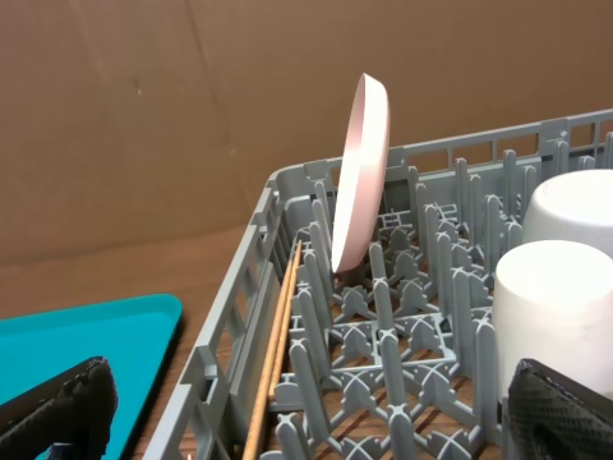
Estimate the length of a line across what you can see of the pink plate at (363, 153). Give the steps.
Actual size ≈ 15.2 cm
Opposite edges: (349, 268), (375, 81)
Size in the image = √((375 - 349)² + (268 - 81)²) = 189 px
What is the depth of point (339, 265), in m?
0.345
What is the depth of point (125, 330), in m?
0.449
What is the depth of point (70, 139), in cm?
60.0
